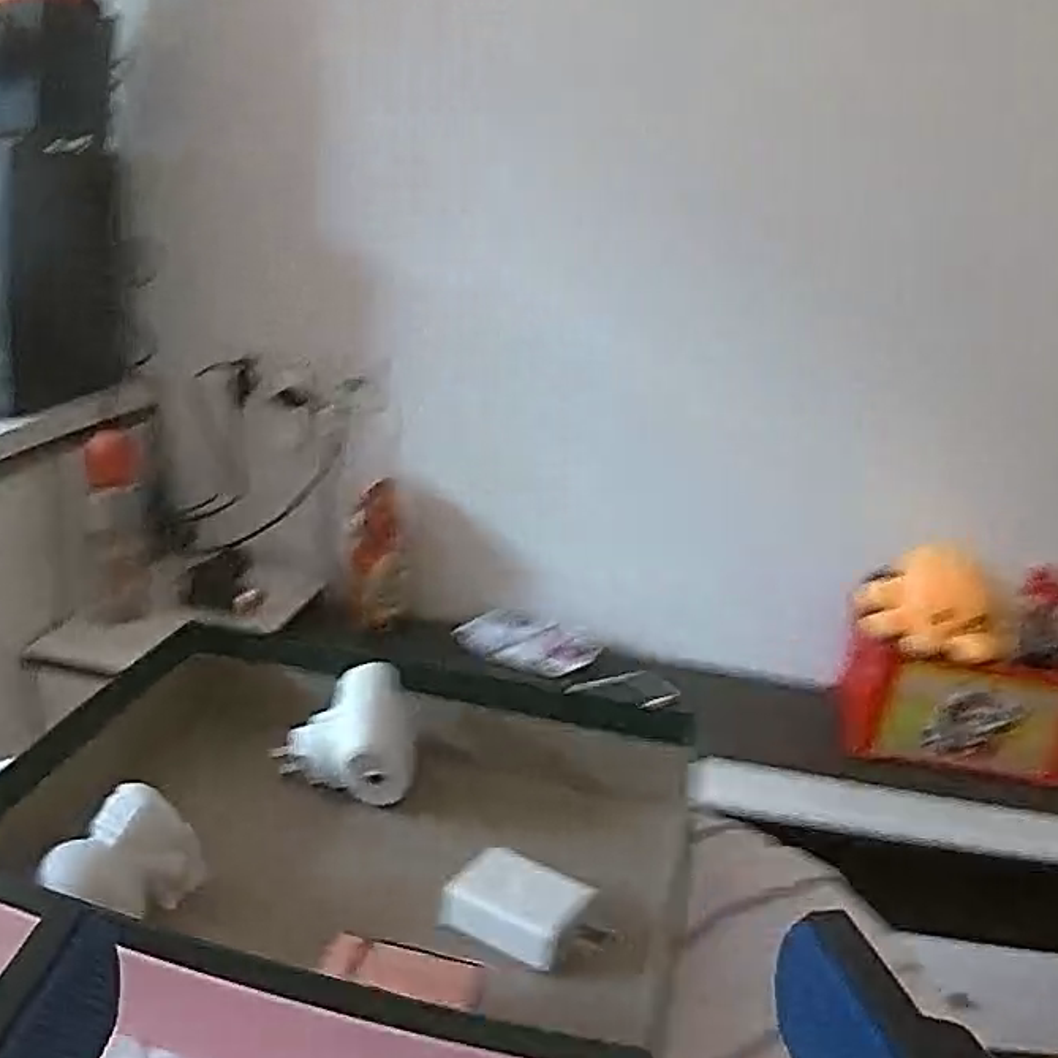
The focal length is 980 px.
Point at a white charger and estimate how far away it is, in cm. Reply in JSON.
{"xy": [517, 906], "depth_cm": 37.4}
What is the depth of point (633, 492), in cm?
133.3
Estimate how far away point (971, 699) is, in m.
1.108
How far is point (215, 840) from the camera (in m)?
0.435
